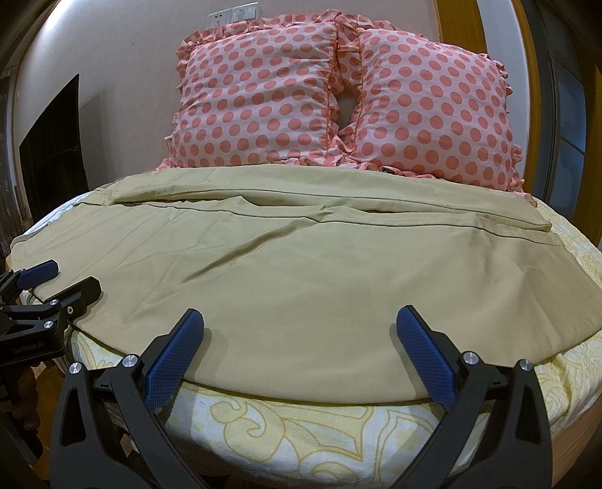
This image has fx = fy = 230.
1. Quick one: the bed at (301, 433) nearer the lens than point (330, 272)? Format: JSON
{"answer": true}
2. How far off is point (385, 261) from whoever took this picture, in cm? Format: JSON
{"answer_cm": 15.9}
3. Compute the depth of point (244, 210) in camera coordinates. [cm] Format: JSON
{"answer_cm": 24.5}
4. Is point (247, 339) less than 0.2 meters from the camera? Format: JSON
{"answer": true}
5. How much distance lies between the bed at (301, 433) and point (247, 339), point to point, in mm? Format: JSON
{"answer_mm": 53}
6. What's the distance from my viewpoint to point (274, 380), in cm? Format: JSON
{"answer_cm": 8.6}
